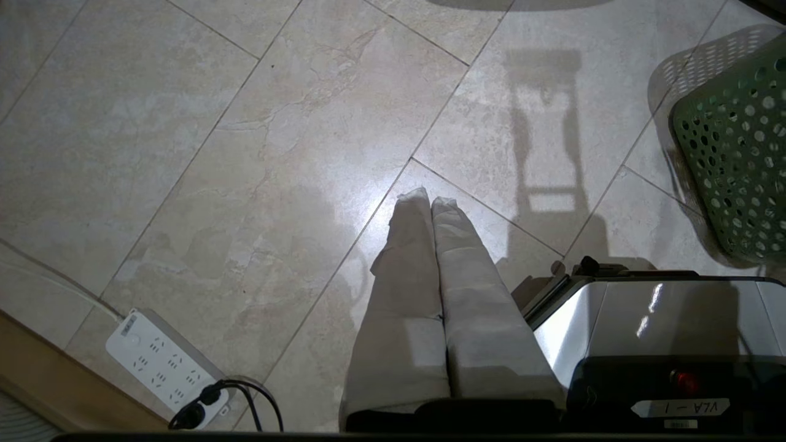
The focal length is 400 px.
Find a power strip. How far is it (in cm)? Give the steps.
Position in the image: (148, 347)
Edge pixels: (121, 323), (199, 393)
Size in pixels = √((199 − 121)² + (393 − 323)²) = 105 px
True size ≈ 18.3 cm
Distance from the camera = focal length × true size ÷ size in pixels = 400 × 18.3 ÷ 105 = 69.7 cm
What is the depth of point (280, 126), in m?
0.730
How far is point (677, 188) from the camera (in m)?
0.725
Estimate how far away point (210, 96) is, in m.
0.732
